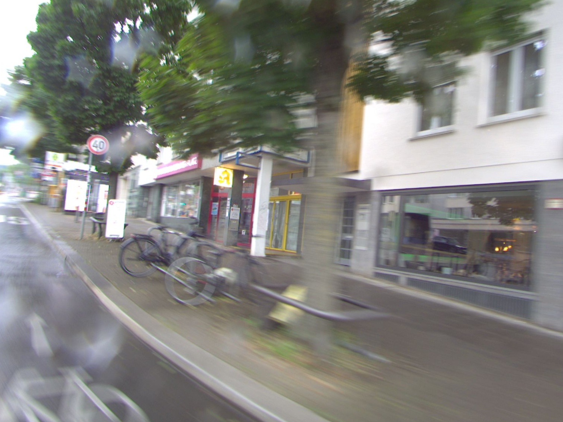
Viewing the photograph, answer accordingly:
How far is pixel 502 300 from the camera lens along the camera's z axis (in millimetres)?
7226

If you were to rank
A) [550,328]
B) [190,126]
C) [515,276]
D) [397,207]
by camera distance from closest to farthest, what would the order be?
[190,126], [550,328], [397,207], [515,276]

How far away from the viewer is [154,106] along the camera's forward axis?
641 cm

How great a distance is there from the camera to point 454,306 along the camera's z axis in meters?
7.69

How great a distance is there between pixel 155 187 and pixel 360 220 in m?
18.1

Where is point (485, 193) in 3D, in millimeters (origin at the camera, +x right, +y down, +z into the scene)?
(4855, -401, 8356)

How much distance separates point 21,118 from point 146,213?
12836mm

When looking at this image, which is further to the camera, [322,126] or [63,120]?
[63,120]

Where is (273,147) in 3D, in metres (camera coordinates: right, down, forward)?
(-0.08, -0.72, 4.34)

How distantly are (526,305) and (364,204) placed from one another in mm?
5095

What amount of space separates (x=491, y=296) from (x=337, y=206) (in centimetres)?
529

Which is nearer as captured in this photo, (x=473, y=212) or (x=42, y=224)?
(x=473, y=212)

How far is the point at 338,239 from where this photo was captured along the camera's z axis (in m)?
4.32

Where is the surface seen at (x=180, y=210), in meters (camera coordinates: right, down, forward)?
(-5.74, -0.01, 21.67)

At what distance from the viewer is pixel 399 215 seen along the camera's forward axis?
38.0 ft

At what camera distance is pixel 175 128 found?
6.56 metres

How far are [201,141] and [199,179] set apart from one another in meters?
13.9

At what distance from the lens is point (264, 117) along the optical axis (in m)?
4.51

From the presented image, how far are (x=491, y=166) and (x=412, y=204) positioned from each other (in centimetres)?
362

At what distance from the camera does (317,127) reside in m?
4.34

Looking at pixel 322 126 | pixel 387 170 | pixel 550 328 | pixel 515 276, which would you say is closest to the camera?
pixel 322 126

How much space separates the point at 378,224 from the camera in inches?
409

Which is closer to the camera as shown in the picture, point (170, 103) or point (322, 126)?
point (322, 126)
